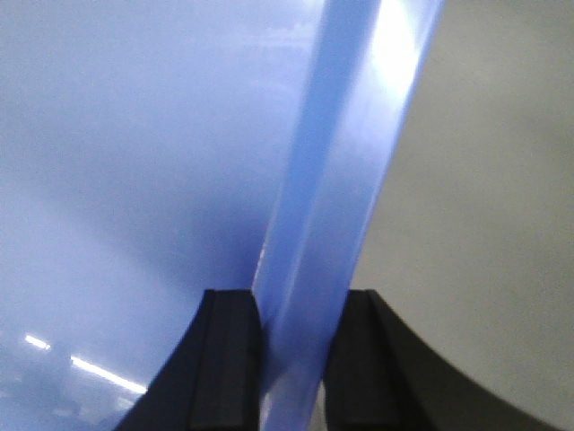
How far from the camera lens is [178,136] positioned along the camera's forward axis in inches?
6.02

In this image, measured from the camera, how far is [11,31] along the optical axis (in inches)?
6.10

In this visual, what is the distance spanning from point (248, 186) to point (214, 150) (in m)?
0.019

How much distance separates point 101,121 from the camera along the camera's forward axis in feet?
0.492

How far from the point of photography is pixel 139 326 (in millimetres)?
164

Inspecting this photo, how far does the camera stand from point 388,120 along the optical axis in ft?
0.314

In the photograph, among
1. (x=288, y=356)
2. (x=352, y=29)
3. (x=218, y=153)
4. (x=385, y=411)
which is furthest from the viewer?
(x=218, y=153)

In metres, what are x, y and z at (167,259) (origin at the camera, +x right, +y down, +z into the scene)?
(-0.042, 0.021, 0.158)

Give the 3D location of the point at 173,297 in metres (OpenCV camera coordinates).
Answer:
(-0.042, 0.036, 0.165)

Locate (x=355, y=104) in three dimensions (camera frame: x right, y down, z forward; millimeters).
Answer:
(15, -20, 94)

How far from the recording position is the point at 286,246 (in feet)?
0.346

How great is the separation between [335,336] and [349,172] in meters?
0.035

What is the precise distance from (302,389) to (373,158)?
53 millimetres

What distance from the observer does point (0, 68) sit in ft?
0.460

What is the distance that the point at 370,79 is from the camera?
0.093m

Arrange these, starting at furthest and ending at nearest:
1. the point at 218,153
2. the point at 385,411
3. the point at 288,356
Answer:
1. the point at 218,153
2. the point at 288,356
3. the point at 385,411

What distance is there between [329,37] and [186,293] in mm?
105

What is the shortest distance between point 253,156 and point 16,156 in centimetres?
8.2

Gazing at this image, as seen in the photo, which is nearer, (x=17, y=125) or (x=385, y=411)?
(x=385, y=411)

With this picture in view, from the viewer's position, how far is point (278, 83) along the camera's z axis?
0.157 metres

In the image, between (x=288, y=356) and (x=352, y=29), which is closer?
(x=288, y=356)
